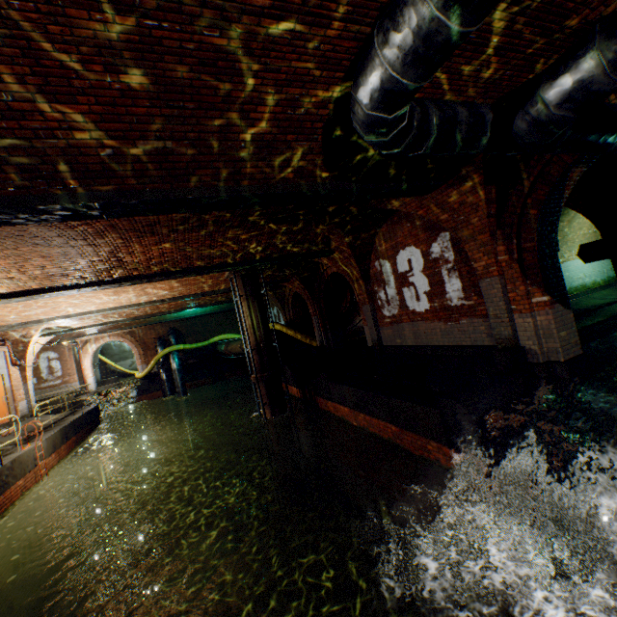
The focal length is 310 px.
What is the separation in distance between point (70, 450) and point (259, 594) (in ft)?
34.3

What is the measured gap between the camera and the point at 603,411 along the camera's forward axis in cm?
489

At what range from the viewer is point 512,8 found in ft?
9.81

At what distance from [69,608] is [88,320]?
11.4 metres

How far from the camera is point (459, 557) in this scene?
6262mm

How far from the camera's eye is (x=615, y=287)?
1652cm

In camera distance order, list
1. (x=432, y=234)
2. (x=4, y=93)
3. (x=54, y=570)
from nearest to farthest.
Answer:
(x=4, y=93) → (x=432, y=234) → (x=54, y=570)

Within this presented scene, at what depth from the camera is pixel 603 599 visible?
4.09 metres

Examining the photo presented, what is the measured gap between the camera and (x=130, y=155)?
3604 mm

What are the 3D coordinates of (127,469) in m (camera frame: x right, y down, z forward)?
(-12.22, 10.92, 20.86)

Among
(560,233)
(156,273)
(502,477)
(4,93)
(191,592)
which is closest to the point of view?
(4,93)

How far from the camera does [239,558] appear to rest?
10.7 m

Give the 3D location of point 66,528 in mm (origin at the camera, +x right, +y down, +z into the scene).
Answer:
(-9315, 8463, 11852)

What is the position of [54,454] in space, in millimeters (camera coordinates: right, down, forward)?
(-10023, 5763, 12172)

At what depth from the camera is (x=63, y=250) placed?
6.42 metres

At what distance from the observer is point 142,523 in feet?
45.2

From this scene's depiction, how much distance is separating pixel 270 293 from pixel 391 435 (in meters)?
13.3

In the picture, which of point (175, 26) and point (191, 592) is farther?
point (191, 592)

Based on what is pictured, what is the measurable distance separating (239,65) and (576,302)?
1830cm

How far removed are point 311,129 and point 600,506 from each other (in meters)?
6.09

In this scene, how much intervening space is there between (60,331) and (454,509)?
18711 millimetres

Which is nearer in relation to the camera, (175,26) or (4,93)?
(175,26)

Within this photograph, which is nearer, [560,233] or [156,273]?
[156,273]
